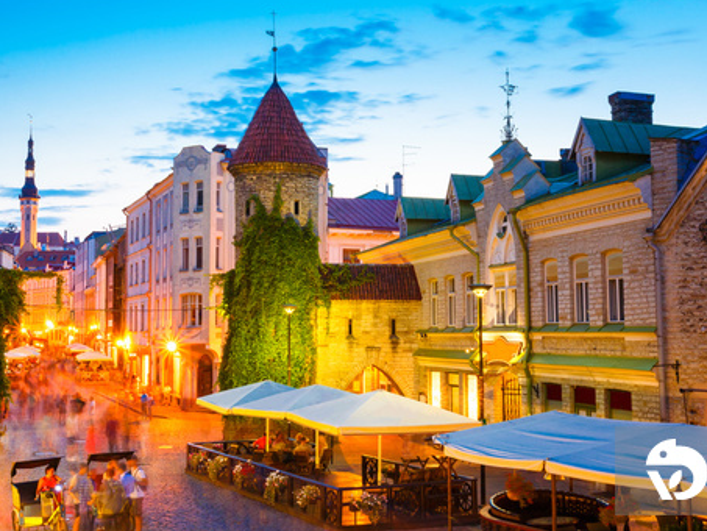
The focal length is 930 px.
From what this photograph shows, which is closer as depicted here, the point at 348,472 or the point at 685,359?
the point at 685,359

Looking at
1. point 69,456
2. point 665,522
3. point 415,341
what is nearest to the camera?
point 665,522

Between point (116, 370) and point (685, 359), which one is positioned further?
point (116, 370)

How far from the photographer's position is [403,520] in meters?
19.4

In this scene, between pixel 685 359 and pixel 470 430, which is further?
pixel 685 359

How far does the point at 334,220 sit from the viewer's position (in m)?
60.8

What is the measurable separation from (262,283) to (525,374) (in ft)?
35.5

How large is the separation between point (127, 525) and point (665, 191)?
14549 mm

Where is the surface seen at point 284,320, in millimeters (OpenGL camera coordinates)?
(-2578, -2078, -34891)

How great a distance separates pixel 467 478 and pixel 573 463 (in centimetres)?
730

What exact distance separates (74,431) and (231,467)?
15.8 m

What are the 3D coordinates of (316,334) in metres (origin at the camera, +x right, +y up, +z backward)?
(-1.46, -2.71, -36.33)

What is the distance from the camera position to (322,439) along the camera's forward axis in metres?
26.9

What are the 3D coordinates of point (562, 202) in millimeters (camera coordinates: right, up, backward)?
(6058, 1831, -26681)

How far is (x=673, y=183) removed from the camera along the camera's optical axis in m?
22.4

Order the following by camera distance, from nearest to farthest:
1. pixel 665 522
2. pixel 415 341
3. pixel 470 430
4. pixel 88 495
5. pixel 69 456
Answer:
pixel 665 522 < pixel 470 430 < pixel 88 495 < pixel 69 456 < pixel 415 341

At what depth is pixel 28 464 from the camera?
2191 centimetres

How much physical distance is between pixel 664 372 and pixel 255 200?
60.7ft

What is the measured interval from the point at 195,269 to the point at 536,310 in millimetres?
26412

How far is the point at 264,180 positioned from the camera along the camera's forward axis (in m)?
36.4

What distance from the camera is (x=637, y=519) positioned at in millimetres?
19376

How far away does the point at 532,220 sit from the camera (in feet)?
95.0

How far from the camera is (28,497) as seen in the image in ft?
63.7
